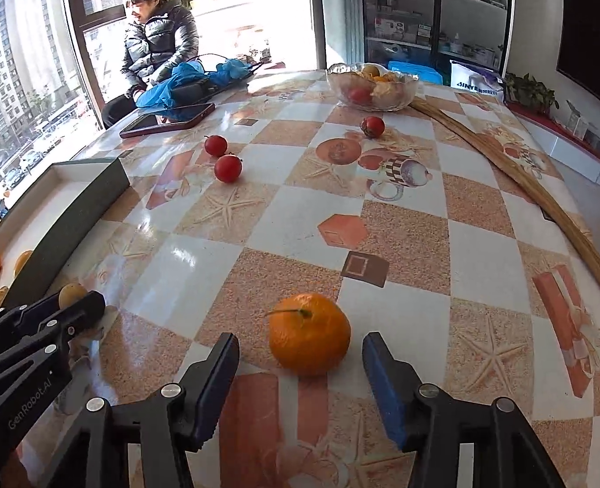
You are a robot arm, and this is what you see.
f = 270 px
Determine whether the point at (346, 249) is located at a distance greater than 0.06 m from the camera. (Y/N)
Y

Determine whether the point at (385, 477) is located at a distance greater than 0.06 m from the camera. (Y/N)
Y

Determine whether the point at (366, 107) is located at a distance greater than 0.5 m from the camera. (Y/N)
N

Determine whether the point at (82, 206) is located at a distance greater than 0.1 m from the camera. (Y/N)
Y

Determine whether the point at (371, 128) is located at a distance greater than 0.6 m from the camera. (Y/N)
N

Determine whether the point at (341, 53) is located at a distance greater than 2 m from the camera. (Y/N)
N

